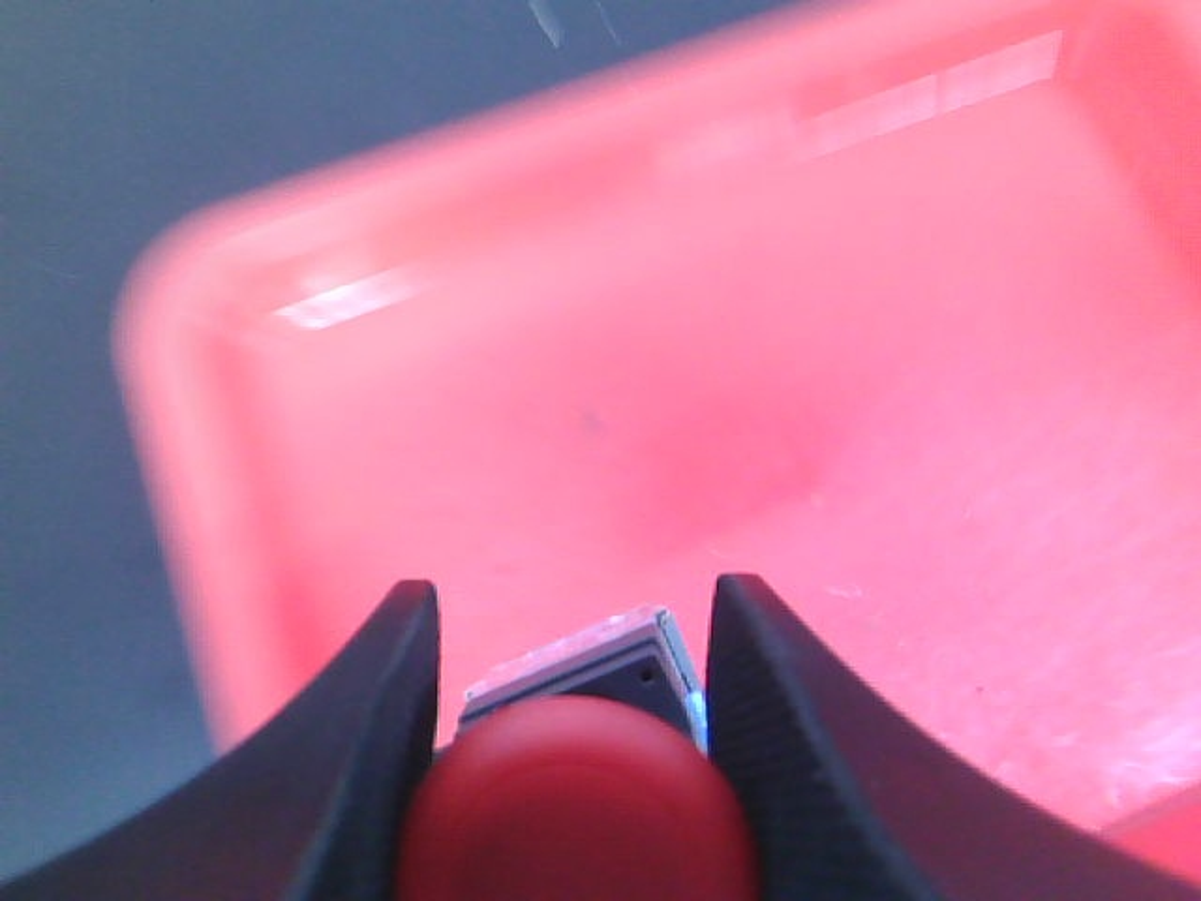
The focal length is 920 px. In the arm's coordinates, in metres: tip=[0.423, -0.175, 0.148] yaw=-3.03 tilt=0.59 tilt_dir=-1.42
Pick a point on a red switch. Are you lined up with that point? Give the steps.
Red switch: at (584, 813)
Going straight down, the gripper lands at: (584, 637)
Offset right in the picture ≈ 0.000 m
Offset up in the picture ≈ -0.013 m
Picture right, in the arm's axes = (cos(yaw), sin(yaw)) = (cos(-3.03), sin(-3.03)) = (-0.994, -0.111)
Picture up, in the arm's axes = (-sin(yaw), cos(yaw)) = (0.111, -0.994)
Move = offset right × picture right + offset up × picture up = 0.000 × (-0.994, -0.111) + (-0.013) × (0.111, -0.994) = (-0.001, 0.013) m
New position = tip + move = (0.423, -0.175) + (-0.001, 0.013) = (0.422, -0.162) m
Distance to move = √((-0.001)² + 0.013²) = 0.013 m
Lined up (within 0.02 m)? 0.013 < 0.02, so yes
